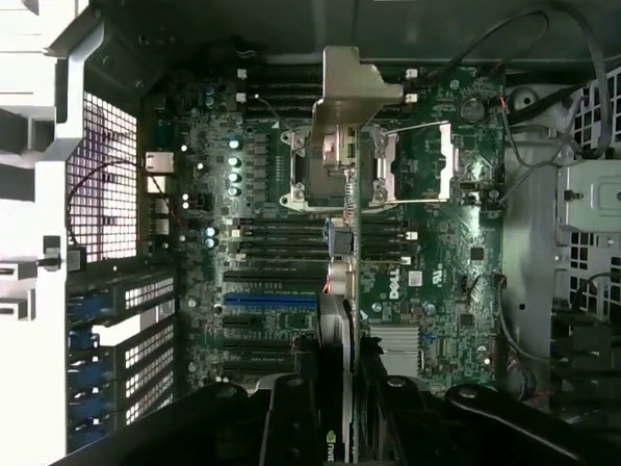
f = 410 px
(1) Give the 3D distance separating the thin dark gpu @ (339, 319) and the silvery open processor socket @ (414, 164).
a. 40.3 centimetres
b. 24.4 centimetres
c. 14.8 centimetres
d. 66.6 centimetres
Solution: b
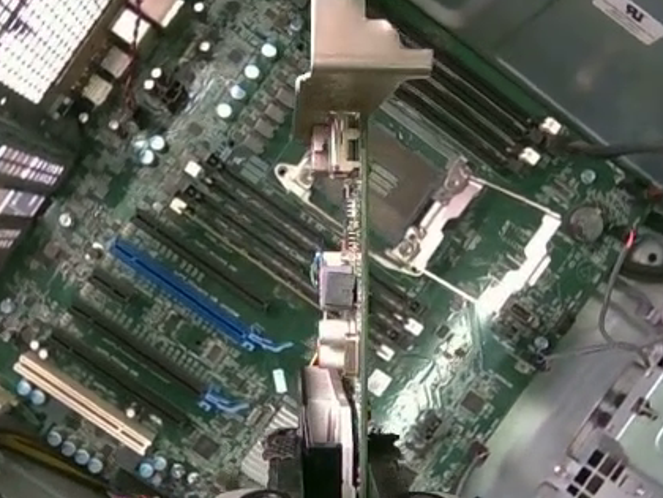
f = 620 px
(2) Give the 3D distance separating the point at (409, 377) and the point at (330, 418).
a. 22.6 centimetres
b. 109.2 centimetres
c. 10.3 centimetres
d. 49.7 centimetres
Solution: a
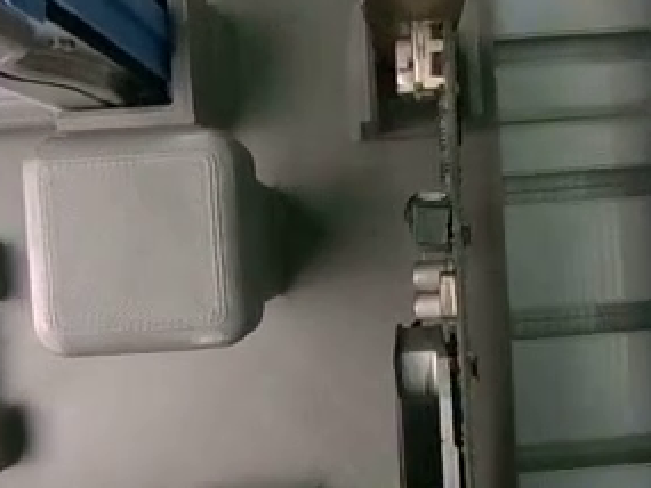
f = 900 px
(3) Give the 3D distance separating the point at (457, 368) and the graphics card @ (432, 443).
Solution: 1.6 centimetres
